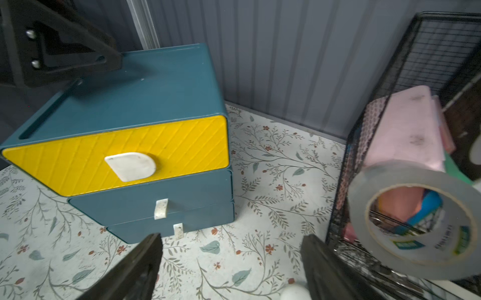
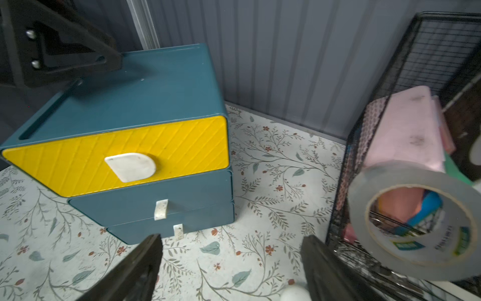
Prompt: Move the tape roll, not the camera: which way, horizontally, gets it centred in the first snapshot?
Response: Left.

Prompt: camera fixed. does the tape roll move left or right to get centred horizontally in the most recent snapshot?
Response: Left.

